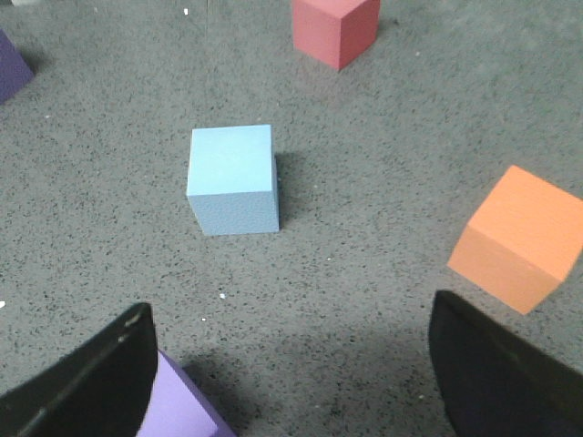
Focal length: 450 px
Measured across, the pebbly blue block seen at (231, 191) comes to 6.2 centimeters.
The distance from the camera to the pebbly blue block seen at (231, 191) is 30.7 centimeters.
